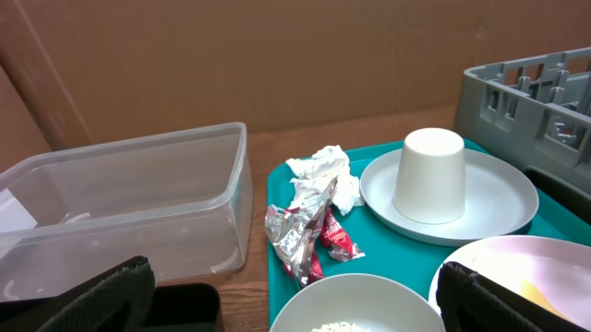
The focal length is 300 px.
> 20 cm forward along the gripper axis — would that still leave it short of the silver foil wrapper near x=294, y=225?
1: No 2: Yes
1
> 30 cm forward along the gripper axis — would that still leave it short of the white cup near x=429, y=194?
1: No 2: Yes
1
> 10 cm forward along the gripper axis — would that still leave it short of the pale grey plate near x=501, y=194?
1: No 2: Yes
2
> Relative to the gripper, is the white cup near x=429, y=194 on the left?
1: No 2: Yes
1
> Do I correct left or right to get aligned with the pale grey plate near x=501, y=194?
1: right 2: left
1
